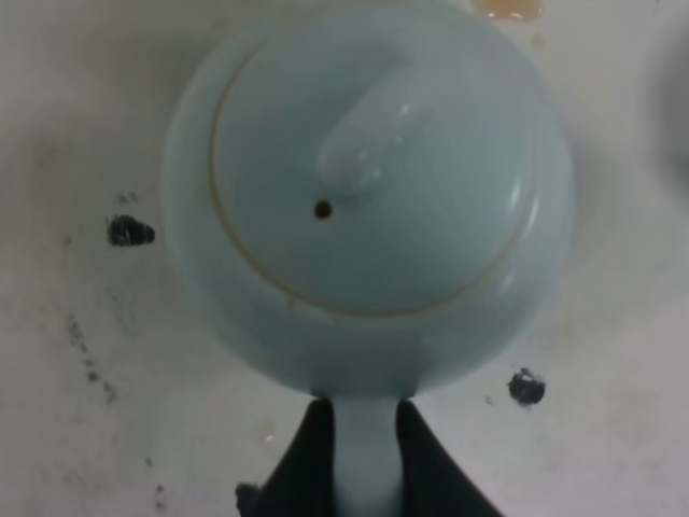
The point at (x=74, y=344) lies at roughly 6.7 inches from the camera.
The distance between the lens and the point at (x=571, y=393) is 7.0 inches.
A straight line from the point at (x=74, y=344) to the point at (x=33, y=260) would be 0.9 inches long.
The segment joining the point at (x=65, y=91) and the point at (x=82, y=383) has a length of 2.9 inches.
